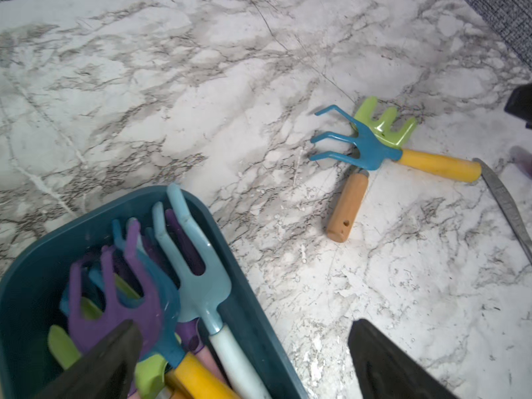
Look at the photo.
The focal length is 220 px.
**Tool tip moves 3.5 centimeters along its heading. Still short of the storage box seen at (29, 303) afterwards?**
Yes.

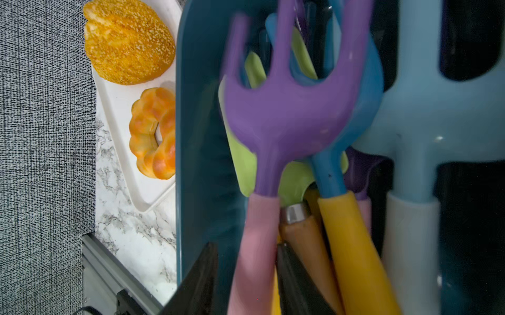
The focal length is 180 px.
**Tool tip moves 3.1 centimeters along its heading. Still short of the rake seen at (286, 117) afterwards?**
No.

